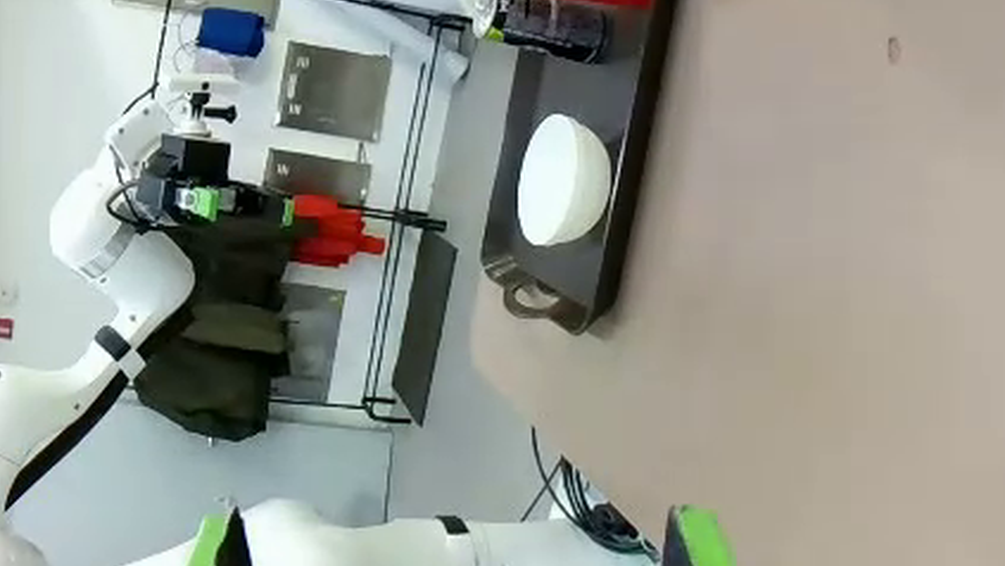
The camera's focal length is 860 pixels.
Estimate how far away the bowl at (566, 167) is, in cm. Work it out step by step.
Physical size: about 10.1 cm
Opposite edges: (565, 117), (565, 241)
Size in pixels = 241 - 117 = 124 px
Depth = focal length * physical size / size in pixels = 860 * 10.1 / 124 = 70.0 cm
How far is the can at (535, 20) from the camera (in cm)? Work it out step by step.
Physical size: about 11.8 cm
Opposite edges: (479, 7), (606, 38)
Size in pixels = sqrt((606 - 479)^2 + (38 - 7)^2) = 131 px
Depth = focal length * physical size / size in pixels = 860 * 11.8 / 131 = 77.5 cm
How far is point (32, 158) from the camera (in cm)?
383.3
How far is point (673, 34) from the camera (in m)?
0.650
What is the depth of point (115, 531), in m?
4.535
